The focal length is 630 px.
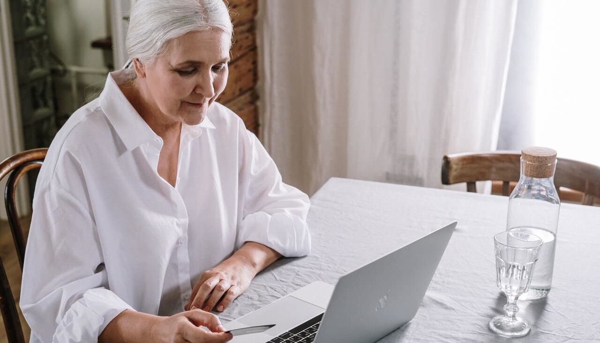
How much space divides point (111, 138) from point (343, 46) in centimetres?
170

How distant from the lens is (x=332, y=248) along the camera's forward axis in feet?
4.65

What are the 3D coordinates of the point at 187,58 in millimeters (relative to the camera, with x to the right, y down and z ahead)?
(-211, -211, 1181)

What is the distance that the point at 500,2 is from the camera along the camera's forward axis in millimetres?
2410

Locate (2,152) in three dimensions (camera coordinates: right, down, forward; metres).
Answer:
(-1.50, -0.10, 3.18)

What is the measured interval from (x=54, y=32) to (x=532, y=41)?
245cm

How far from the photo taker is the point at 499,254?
1.10 m

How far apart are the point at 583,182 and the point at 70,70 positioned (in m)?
2.73

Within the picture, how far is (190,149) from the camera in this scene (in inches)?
54.9

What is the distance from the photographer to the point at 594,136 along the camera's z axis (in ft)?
8.13

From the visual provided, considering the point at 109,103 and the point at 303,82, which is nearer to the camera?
the point at 109,103

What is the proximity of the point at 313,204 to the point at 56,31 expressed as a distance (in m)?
2.37

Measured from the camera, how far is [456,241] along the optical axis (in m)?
1.46

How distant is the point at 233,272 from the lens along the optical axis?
1.25m

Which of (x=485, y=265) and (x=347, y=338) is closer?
(x=347, y=338)

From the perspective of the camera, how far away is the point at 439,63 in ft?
8.49

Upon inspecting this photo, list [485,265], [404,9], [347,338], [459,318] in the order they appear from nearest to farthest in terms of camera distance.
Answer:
[347,338] < [459,318] < [485,265] < [404,9]

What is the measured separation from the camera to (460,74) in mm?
2559

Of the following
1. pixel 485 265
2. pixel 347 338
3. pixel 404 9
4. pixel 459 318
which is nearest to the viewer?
pixel 347 338

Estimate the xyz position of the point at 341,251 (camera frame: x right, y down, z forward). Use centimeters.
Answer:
(9, 18, 140)

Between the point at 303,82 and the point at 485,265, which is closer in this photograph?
the point at 485,265

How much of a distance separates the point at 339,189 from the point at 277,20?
1.30 metres

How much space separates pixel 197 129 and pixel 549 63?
1.66 meters
